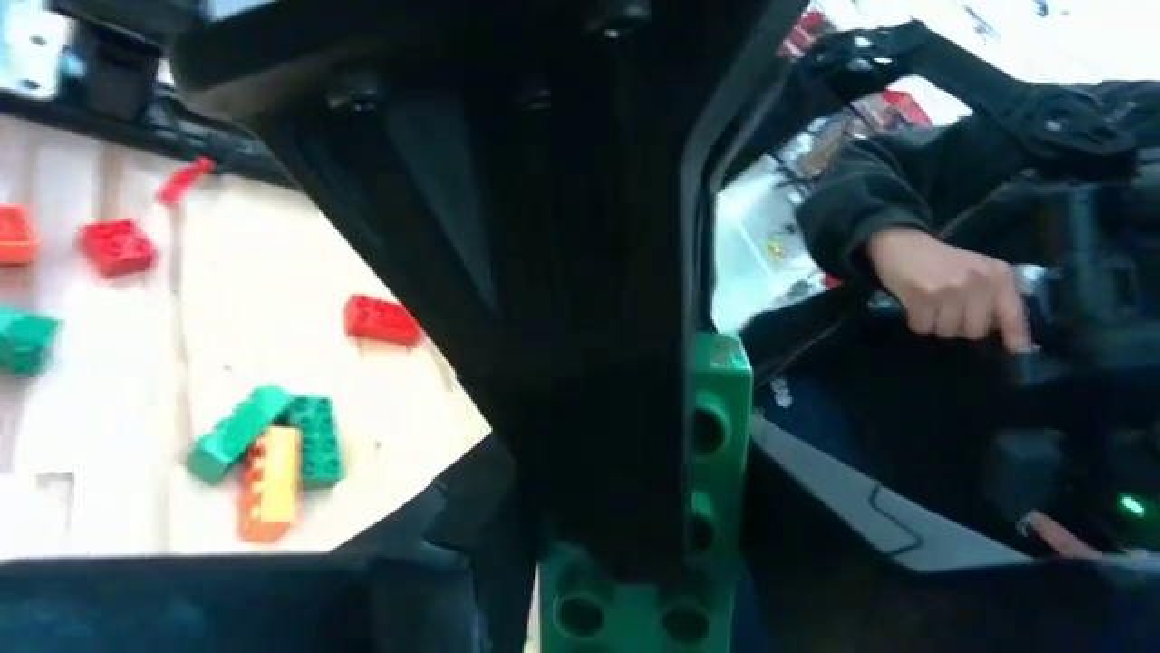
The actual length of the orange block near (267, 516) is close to 7.0 cm.
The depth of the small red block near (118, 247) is 39.5 cm.
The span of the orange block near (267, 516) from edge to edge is 3.3 cm.
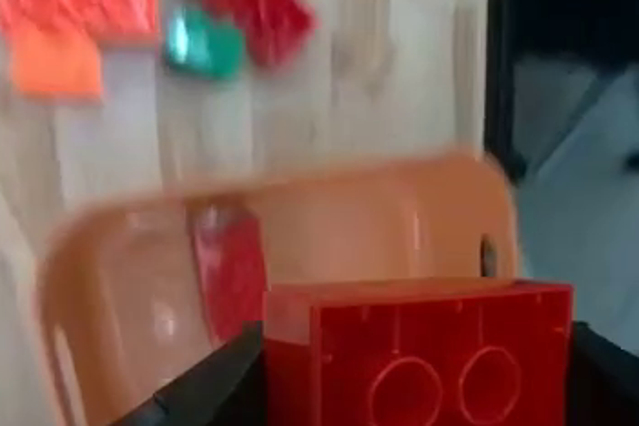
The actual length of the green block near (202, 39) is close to 3.6 cm.
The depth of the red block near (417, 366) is 8.6 cm.
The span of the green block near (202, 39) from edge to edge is 2.5 cm.
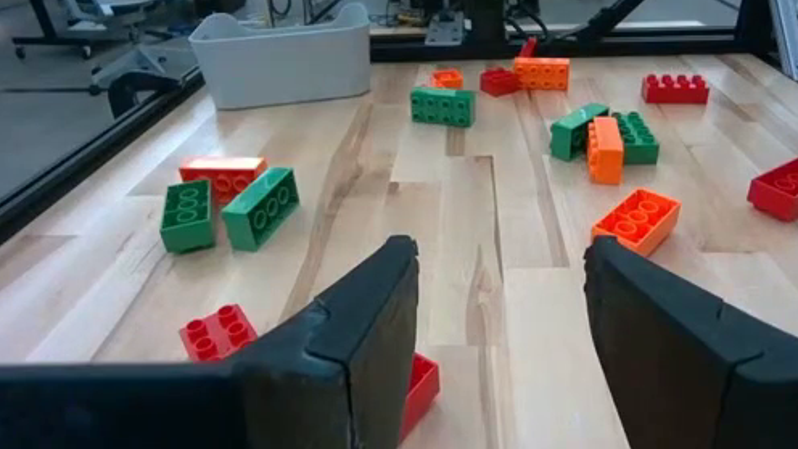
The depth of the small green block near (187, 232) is 35.1 cm.
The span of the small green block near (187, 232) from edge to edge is 3.0 cm.
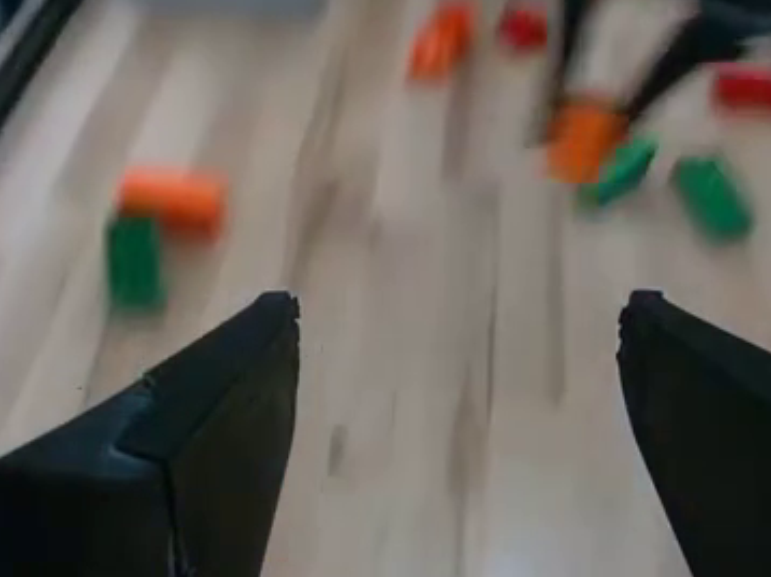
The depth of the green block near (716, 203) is 48.5 cm.
